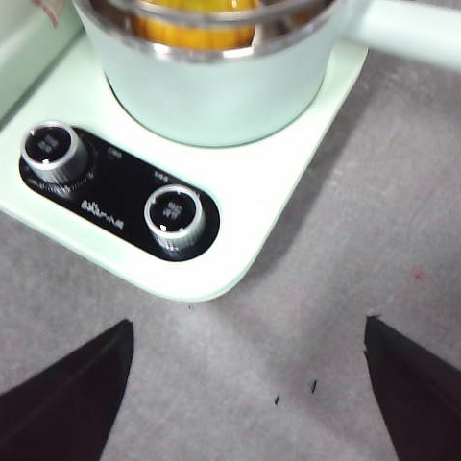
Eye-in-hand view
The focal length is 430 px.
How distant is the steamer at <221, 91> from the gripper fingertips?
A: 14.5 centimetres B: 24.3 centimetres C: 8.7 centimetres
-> A
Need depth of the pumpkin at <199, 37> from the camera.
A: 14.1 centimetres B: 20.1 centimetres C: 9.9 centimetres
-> B
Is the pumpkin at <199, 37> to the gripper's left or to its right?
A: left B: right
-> A
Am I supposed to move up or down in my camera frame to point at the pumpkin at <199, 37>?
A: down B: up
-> B
